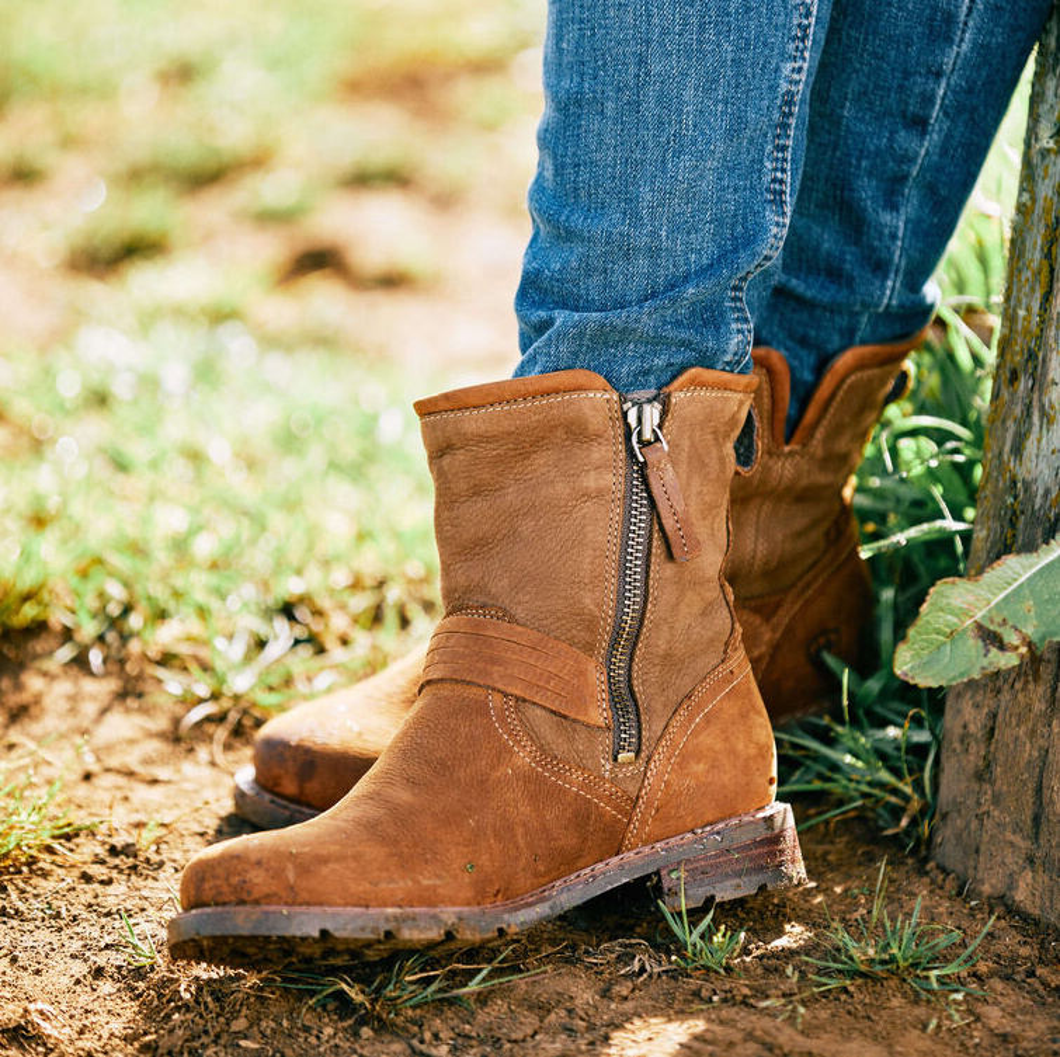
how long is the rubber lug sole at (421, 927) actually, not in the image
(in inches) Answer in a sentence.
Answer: At its longest, the rubber lug sole at (421, 927) measures roughly 9.4 inches.
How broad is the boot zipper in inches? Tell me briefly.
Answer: The boot zipper measures 0.4 inches across.
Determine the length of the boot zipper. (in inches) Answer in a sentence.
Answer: Taking its longest dimension, the boot zipper measures about 5.8 inches.
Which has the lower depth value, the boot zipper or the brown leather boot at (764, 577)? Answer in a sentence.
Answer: Of the boot zipper and the brown leather boot at (764, 577), the camera is closer to the boot zipper.
